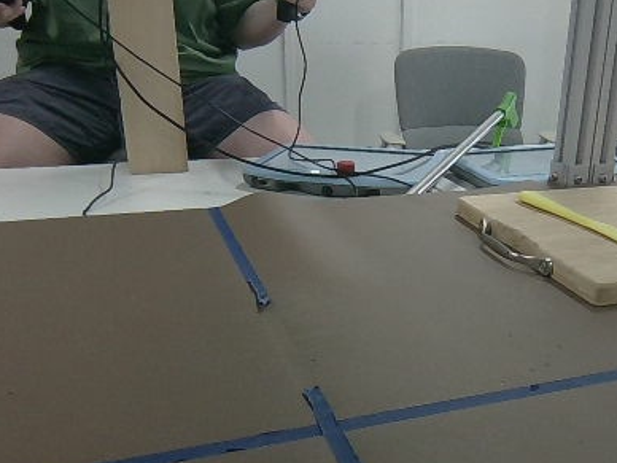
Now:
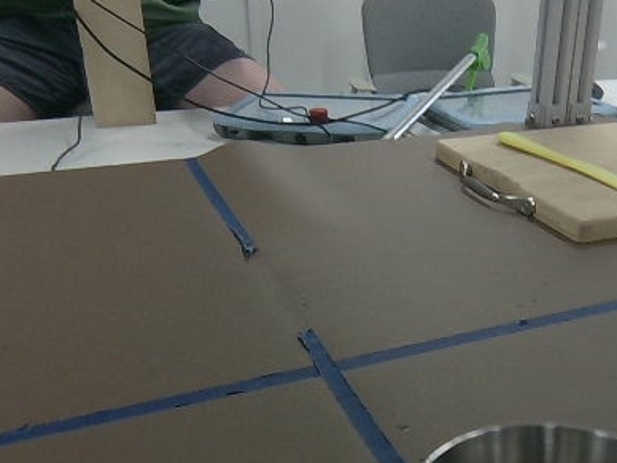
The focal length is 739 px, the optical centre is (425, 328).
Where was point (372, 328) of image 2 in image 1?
[380, 387]
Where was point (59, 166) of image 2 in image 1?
[90, 211]
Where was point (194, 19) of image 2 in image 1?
[231, 72]
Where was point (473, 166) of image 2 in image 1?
[492, 224]
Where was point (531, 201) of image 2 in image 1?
[549, 261]
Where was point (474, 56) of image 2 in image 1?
[502, 113]
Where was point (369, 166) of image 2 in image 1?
[389, 220]
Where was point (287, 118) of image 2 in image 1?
[314, 170]
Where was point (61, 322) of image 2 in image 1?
[68, 370]
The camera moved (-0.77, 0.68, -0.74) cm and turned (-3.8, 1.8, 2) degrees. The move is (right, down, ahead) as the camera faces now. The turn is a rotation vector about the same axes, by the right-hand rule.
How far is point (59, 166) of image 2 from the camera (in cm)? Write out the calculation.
Same point in image 1: (90, 211)
Lens distortion: small
Without the rotation = (90, 211) rotated by (3.8, -1.8, -2) degrees = (52, 171)
Shift in x = 52 − 59 = -7 px, too small to triangulate
Depth ≈ 100.6 cm
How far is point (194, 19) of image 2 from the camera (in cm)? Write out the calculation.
Same point in image 1: (231, 72)
Lens distortion: small
Without the rotation = (231, 72) rotated by (3.8, -1.8, -2) degrees = (191, 21)
Shift in x = 191 − 194 = -3 px, too small to triangulate
Depth ≈ 152.4 cm
